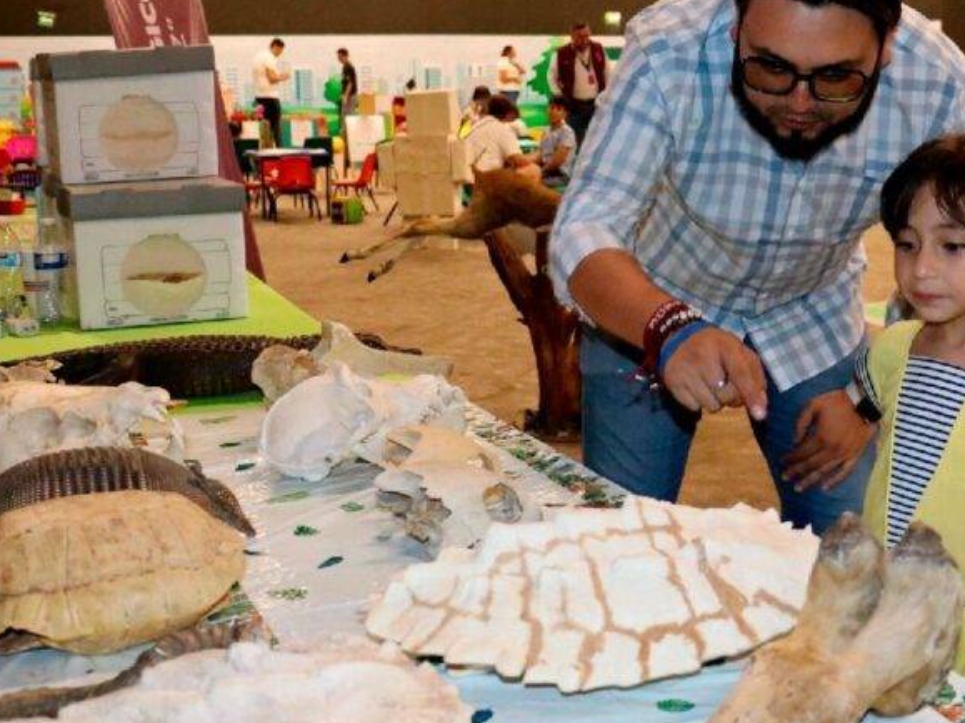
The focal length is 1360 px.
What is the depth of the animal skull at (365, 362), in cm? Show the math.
Endpoints: (256, 386), (447, 359)
Actual size: about 31.2 cm
Size in the image = sqrt((447 - 256)^2 + (386 - 359)^2) = 193 px
Depth = focal length * actual size / size in the image = 1360 * 31.2 / 193 = 219.9 cm
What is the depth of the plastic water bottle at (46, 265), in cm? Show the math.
Endpoints: (46, 218), (46, 325)
Actual size: about 23.6 cm
Size in the image = 325 - 218 = 107 px
Depth = focal length * actual size / size in the image = 1360 * 23.6 / 107 = 300.0 cm
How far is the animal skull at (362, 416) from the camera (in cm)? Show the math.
Endpoints: (259, 453), (462, 391)
Actual size: about 29.3 cm
Size in the image = sqrt((462 - 259)^2 + (453 - 391)^2) = 212 px
Depth = focal length * actual size / size in the image = 1360 * 29.3 / 212 = 188.0 cm
